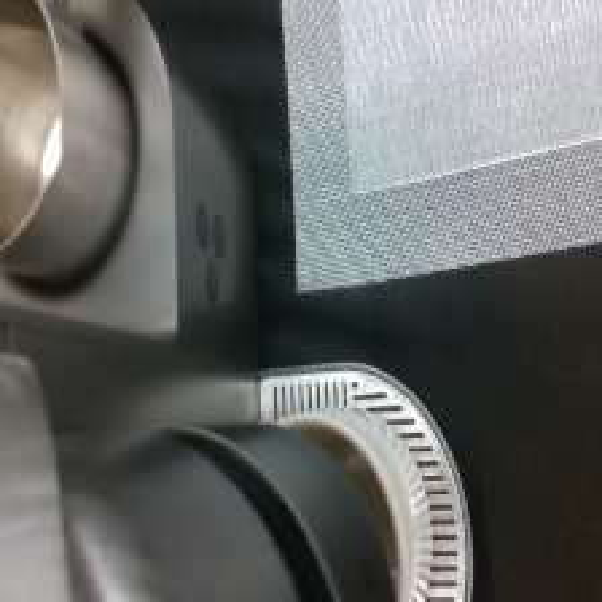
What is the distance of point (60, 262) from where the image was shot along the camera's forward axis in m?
0.32

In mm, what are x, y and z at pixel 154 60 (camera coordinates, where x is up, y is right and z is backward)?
(81, -78, -333)

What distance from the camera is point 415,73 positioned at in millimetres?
439

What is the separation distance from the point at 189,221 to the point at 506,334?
0.20m

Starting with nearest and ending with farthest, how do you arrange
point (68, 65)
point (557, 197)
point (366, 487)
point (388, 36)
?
point (68, 65) < point (366, 487) < point (557, 197) < point (388, 36)

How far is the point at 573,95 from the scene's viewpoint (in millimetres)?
411

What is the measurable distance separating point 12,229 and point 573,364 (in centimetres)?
33.2

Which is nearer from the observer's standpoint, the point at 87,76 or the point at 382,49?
the point at 87,76

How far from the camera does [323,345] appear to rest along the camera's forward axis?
0.43 metres

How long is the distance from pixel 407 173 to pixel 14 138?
0.781 ft

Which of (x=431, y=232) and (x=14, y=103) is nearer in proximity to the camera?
(x=14, y=103)

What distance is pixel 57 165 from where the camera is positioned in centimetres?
28.4

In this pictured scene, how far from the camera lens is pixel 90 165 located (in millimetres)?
307

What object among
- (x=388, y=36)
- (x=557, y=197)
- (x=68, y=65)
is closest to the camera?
(x=68, y=65)

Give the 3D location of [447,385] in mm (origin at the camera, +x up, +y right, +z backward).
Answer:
(-35, 86, -415)

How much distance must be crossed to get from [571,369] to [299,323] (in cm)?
16.9

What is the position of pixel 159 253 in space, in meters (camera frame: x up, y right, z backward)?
(0.016, -0.074, -0.322)

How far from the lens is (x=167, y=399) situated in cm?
30.9

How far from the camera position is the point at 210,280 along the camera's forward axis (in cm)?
35.9

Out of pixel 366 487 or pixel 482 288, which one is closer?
pixel 366 487

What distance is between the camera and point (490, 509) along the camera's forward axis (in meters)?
0.40

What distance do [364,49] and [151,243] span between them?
0.639 ft

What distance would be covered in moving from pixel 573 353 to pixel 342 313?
5.59 inches
